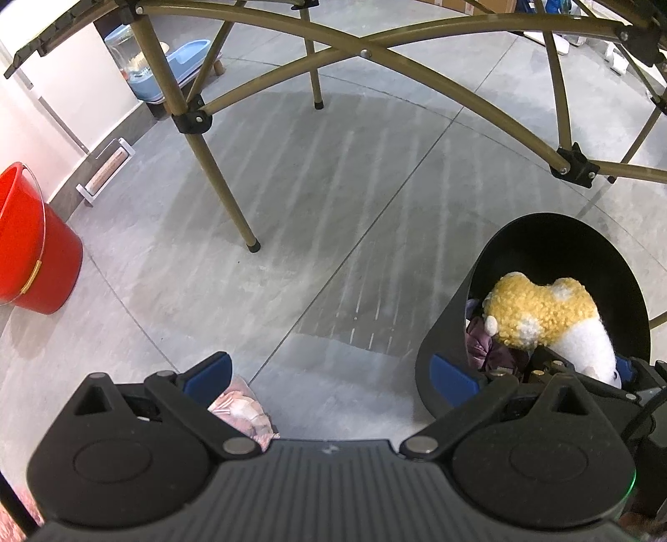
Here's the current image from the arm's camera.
what depth is point (125, 271) at
58.8cm.
Relative to the camera, is point (156, 47) farther off than point (389, 365)?
No.
What's the camera's distance to point (291, 19)?
16.4cm.
Now determine: point (317, 294) or point (198, 25), which is farther from the camera?
Point (198, 25).
distance camera point (351, 329)
49.6cm.
What distance separates point (156, 47) from point (125, 271)?
53.2cm.
